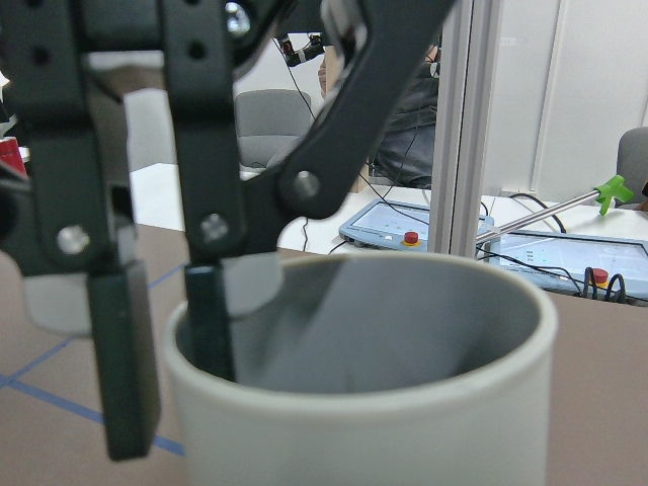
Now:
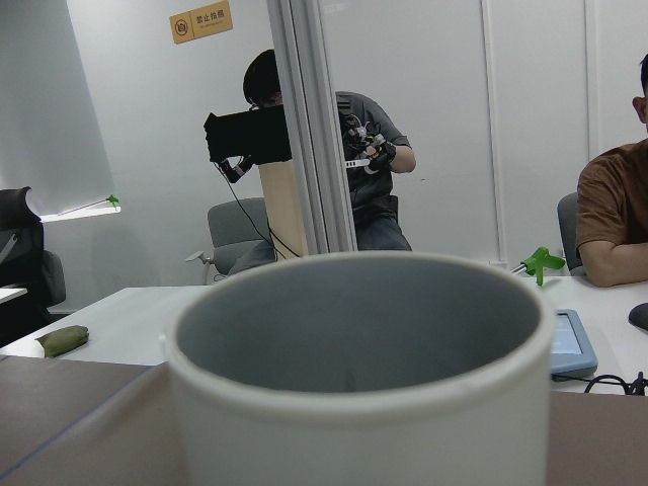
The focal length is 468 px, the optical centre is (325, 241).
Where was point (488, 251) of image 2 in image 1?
[519, 178]
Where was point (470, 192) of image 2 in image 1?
[515, 114]
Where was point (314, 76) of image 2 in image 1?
out of view
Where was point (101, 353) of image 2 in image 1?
[147, 224]
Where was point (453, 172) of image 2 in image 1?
[501, 90]
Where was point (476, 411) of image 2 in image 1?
on the gripper
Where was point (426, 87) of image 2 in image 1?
out of view
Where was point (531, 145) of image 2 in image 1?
[591, 71]
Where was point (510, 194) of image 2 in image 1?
[556, 122]
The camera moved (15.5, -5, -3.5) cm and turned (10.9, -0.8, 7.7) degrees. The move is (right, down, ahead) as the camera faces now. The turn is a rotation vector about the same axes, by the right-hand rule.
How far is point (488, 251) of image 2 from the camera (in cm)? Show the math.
In image 1: (519, 178)
Lens distortion: small
Corrected for the turn = (519, 178) rotated by (-10.9, 0.8, -7.7) degrees = (520, 241)
Parallax in x = 520 - 488 = 32 px
Pixels from centre = 520 - 325 = 195 px
Depth = (focal length * move right - pixels from centre * move ahead) / parallax = (468 * 15.5 - 195 * (-3.5)) / 32 = (7254 - (-682.5)) / 32 = 7936.5 / 32 = 248.0 cm
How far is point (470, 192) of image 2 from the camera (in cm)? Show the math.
In image 1: (515, 114)
Lens distortion: small
Corrected for the turn = (515, 114) rotated by (-10.9, 0.8, -7.7) degrees = (503, 182)
Parallax in x = 503 - 470 = 33 px
Pixels from centre = 503 - 325 = 178 px
Depth = (focal length * move right - pixels from centre * move ahead) / parallax = (468 * 15.5 - 178 * (-3.5)) / 33 = (7254 - (-623)) / 33 = 7877 / 33 = 238.7 cm
